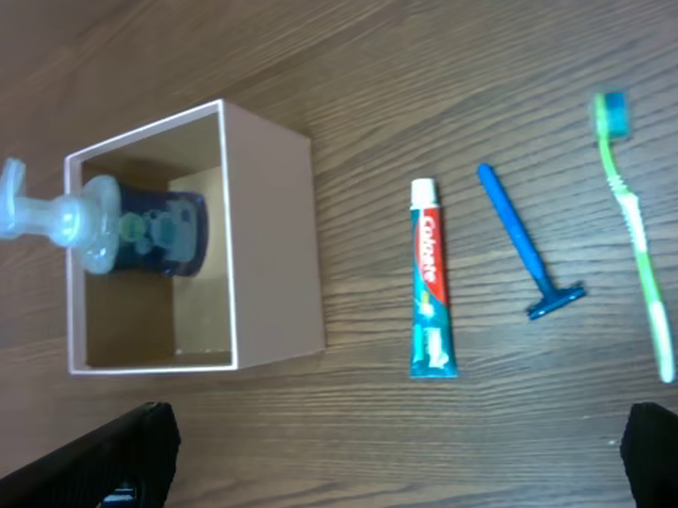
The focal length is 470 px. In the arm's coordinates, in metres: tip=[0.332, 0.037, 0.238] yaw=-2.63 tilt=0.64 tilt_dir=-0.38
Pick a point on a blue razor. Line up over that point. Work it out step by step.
Blue razor: pixel (558, 298)
Where the gripper would land: (549, 329)
Error right in the image ≈ 0.007 m
Error up in the image ≈ 0.023 m
Image right, in the arm's axes = (cos(yaw), sin(yaw)) = (cos(-2.63), sin(-2.63)) = (-0.872, -0.490)
Image up, in the arm's axes = (-sin(yaw), cos(yaw)) = (0.490, -0.872)
Move = error right × image right + error up × image up = 0.007 × (-0.872, -0.490) + 0.023 × (0.490, -0.872) = (0.005, -0.023) m
New position = tip + move = (0.332, 0.037) + (0.005, -0.023) = (0.337, 0.014) m
Length of the move = √(0.005² + (-0.023)²) = 0.024 m
Already lined up (within 0.02 m)? 0.024 ≥ 0.02, so no
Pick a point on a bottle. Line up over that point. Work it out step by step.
Bottle: pixel (128, 227)
Where the gripper would land: (549, 329)
Error right in the image ≈ -0.320 m
Error up in the image ≈ 0.075 m
Image right, in the arm's axes = (cos(yaw), sin(yaw)) = (cos(-2.63), sin(-2.63)) = (-0.872, -0.490)
Image up, in the arm's axes = (-sin(yaw), cos(yaw)) = (0.490, -0.872)
Move = error right × image right + error up × image up = -0.320 × (-0.872, -0.490) + 0.075 × (0.490, -0.872) = (0.316, 0.091) m
New position = tip + move = (0.332, 0.037) + (0.316, 0.091) = (0.648, 0.128) m
Length of the move = √(0.316² + 0.091²) = 0.329 m
Already lined up (within 0.02 m)? 0.329 ≥ 0.02, so no
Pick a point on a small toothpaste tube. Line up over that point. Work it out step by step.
Small toothpaste tube: pixel (431, 336)
Where the gripper would land: (549, 329)
Error right in the image ≈ -0.080 m
Error up in the image ≈ -0.006 m
Image right, in the arm's axes = (cos(yaw), sin(yaw)) = (cos(-2.63), sin(-2.63)) = (-0.872, -0.490)
Image up, in the arm's axes = (-sin(yaw), cos(yaw)) = (0.490, -0.872)
Move = error right × image right + error up × image up = -0.080 × (-0.872, -0.490) + (-0.006) × (0.490, -0.872) = (0.067, 0.044) m
New position = tip + move = (0.332, 0.037) + (0.067, 0.044) = (0.399, 0.081) m
Length of the move = √(0.067² + 0.044²) = 0.080 m
Already lined up (within 0.02 m)? 0.080 ≥ 0.02, so no
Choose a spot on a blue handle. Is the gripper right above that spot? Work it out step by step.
Blue handle: pixel (508, 216)
Where the gripper would land: (549, 329)
Error right in the image ≈ -0.025 m
Error up in the image ≈ 0.077 m
Image right, in the arm's axes = (cos(yaw), sin(yaw)) = (cos(-2.63), sin(-2.63)) = (-0.872, -0.490)
Image up, in the arm's axes = (-sin(yaw), cos(yaw)) = (0.490, -0.872)
Move = error right × image right + error up × image up = -0.025 × (-0.872, -0.490) + 0.077 × (0.490, -0.872) = (0.060, -0.055) m
New position = tip + move = (0.332, 0.037) + (0.060, -0.055) = (0.392, -0.018) m
Length of the move = √(0.060² + (-0.055)²) = 0.081 m
Lined up (within 0.02 m)? 0.081 ≥ 0.02, so no
